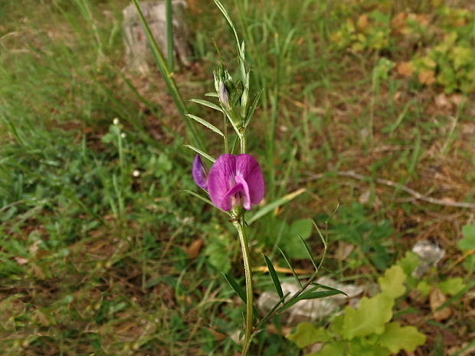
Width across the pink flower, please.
0.8 inches.
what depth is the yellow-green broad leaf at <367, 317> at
11.9 inches.
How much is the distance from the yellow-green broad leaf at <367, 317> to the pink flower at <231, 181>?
5.0 inches.
